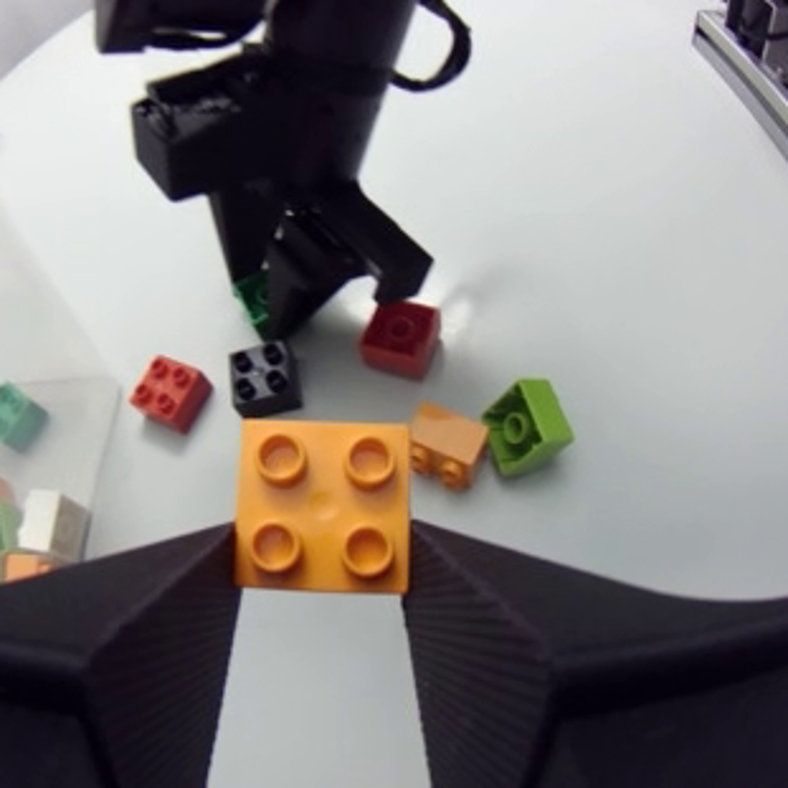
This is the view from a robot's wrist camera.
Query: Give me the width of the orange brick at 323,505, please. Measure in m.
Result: The orange brick at 323,505: about 0.029 metres.
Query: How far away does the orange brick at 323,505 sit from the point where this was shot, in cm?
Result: Around 9.5 centimetres.
